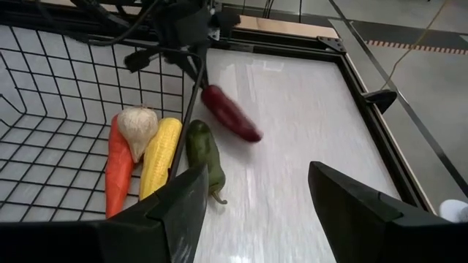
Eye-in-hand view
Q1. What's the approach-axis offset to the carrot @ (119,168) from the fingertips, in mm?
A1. 160mm

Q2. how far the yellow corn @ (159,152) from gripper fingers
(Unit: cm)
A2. 22.1cm

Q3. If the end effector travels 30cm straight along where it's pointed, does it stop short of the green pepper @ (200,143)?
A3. nope

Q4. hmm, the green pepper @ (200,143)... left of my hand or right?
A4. left

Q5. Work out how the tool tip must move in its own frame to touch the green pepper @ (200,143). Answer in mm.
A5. left: 55mm, down: 73mm, forward: 205mm

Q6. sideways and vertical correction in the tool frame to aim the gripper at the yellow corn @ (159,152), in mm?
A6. left: 105mm, down: 75mm

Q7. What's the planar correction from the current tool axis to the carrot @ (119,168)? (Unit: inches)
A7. left: 5.9in, down: 3.4in

